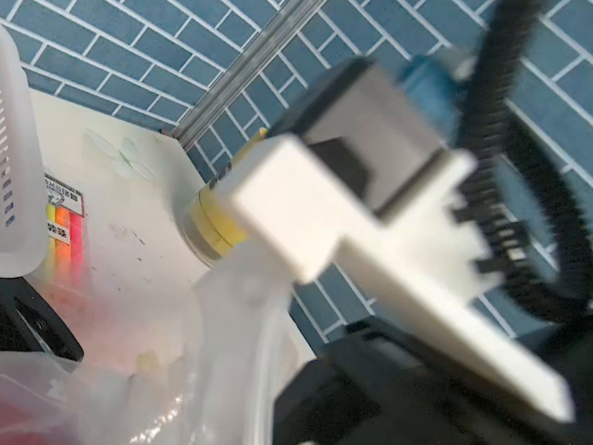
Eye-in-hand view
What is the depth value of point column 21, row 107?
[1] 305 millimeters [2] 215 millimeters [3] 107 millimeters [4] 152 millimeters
1
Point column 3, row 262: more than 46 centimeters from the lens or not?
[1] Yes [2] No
2
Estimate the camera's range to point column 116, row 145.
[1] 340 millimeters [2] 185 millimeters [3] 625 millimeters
3
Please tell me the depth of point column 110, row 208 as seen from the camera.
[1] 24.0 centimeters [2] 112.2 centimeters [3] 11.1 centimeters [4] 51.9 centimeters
4
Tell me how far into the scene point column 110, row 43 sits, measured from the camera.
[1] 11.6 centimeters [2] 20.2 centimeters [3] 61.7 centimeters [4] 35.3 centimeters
3
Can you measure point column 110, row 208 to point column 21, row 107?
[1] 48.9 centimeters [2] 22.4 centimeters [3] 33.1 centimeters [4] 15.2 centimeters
2
